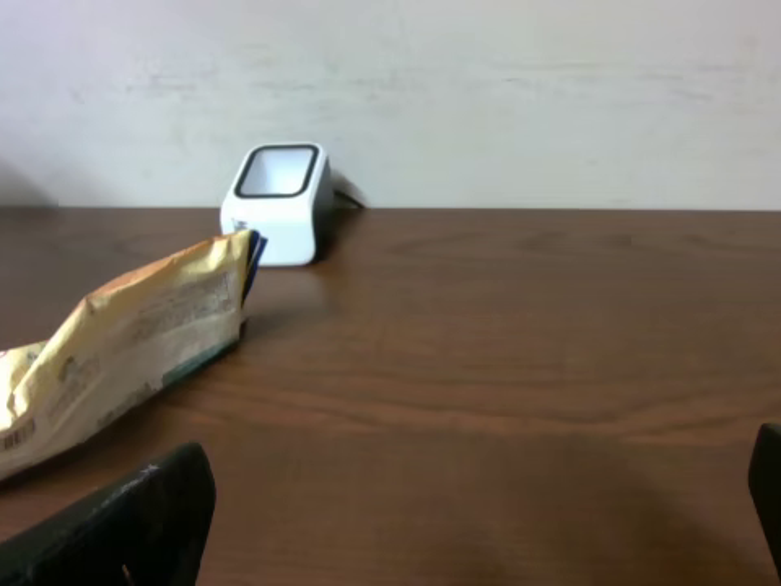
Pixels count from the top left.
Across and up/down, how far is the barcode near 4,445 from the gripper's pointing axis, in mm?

241 to the left, then 113 down

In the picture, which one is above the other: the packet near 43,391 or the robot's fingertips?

the packet near 43,391

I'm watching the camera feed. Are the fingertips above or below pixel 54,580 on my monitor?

above

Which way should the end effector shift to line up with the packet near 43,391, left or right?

left

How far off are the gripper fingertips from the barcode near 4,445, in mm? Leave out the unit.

300

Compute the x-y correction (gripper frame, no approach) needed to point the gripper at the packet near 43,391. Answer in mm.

228 to the left, then 93 down

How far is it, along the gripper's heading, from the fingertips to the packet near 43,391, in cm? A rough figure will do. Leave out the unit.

16

